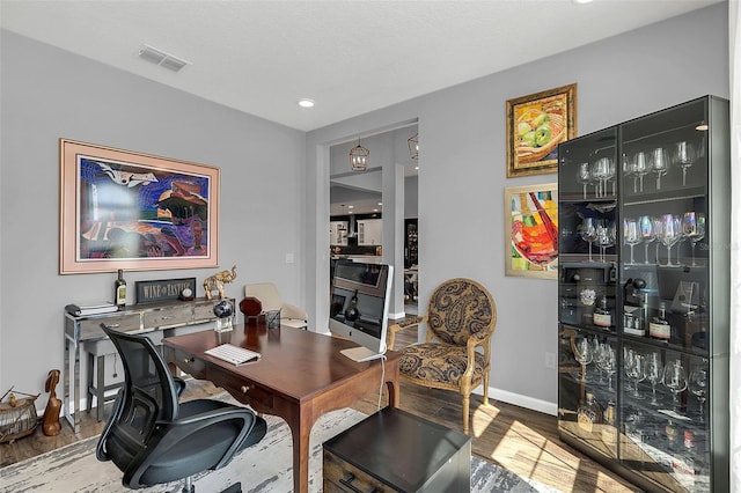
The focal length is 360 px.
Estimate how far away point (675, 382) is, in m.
1.982
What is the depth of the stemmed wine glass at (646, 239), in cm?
215.8
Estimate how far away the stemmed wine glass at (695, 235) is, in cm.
188.1
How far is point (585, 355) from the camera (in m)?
2.455
